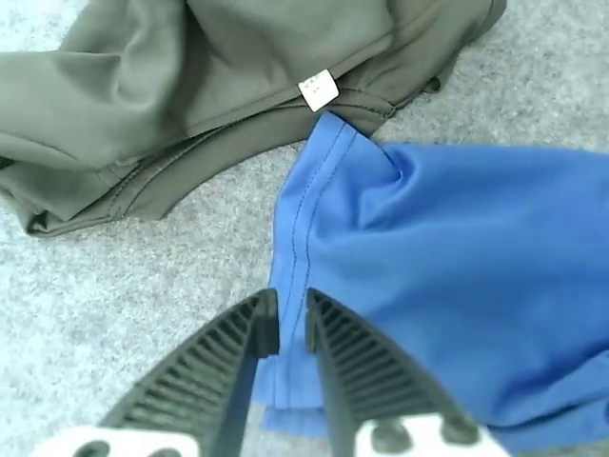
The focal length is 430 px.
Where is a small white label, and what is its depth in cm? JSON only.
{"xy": [317, 89], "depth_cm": 17.5}
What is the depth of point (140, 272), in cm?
19.9
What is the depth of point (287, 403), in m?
0.20
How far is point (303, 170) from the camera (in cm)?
18.7
